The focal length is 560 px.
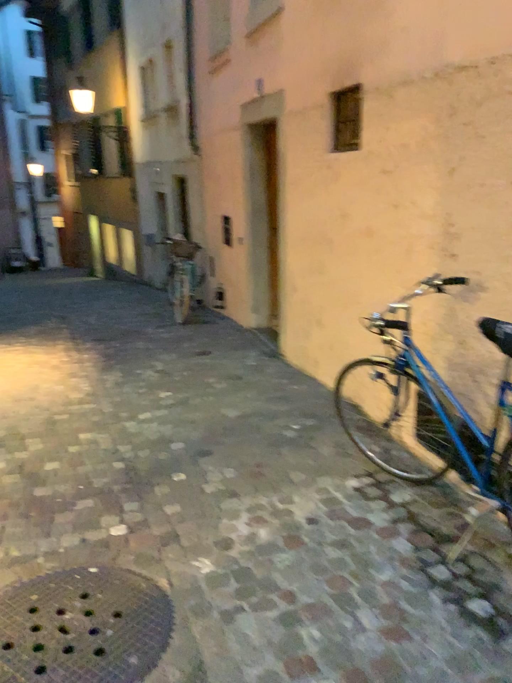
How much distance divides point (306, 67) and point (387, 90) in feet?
4.19

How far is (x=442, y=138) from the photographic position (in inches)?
102

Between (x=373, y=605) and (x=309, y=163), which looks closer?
(x=373, y=605)

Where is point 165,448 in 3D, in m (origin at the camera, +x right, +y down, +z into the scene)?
(-0.52, 0.67, 3.28)

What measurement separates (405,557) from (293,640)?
0.61 m

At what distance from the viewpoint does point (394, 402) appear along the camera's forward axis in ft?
8.96

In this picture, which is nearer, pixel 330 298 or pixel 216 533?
pixel 216 533

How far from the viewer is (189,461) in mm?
3092

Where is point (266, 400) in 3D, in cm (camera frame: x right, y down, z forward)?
(8, 47, 400)

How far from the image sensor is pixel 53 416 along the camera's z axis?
3822mm

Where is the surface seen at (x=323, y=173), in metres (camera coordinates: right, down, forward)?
(0.50, -1.17, 4.11)

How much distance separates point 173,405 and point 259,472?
1.25m

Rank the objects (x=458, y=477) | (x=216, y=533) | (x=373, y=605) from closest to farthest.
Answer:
(x=373, y=605) < (x=216, y=533) < (x=458, y=477)

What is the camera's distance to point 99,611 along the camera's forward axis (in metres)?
1.92

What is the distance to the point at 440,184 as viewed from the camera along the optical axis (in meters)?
2.64

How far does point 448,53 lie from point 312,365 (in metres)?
2.63

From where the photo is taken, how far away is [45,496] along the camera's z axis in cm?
272

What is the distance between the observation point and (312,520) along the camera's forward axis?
245 centimetres

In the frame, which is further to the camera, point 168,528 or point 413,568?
point 168,528

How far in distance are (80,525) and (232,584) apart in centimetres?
80

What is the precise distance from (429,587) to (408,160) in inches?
79.8

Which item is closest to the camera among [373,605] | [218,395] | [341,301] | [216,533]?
[373,605]

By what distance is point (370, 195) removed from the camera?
11.1 feet
